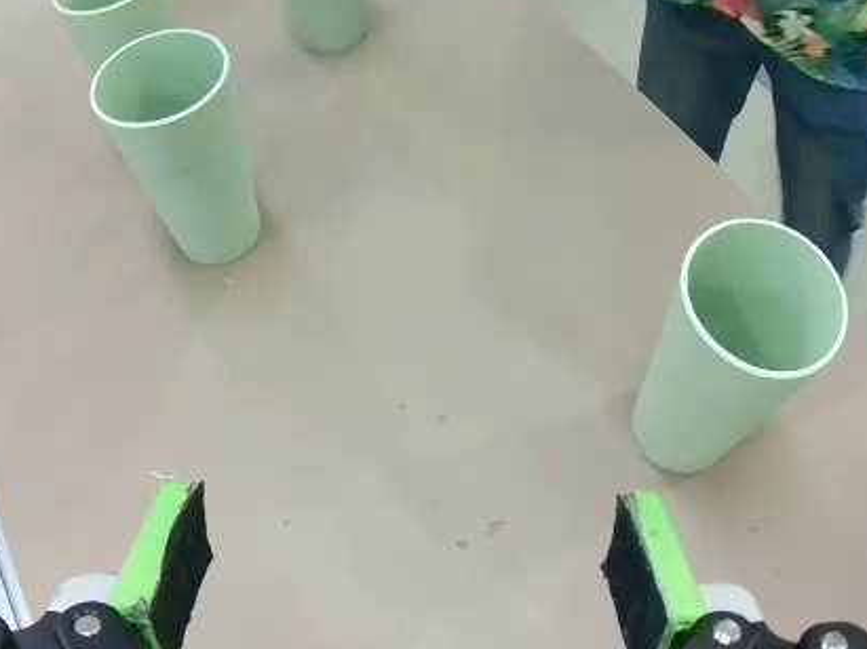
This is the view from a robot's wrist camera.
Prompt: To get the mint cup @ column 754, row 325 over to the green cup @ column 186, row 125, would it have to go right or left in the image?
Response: left

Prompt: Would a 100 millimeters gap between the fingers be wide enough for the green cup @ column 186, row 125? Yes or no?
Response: yes

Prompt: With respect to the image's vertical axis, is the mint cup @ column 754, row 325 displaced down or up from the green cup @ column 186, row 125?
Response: down

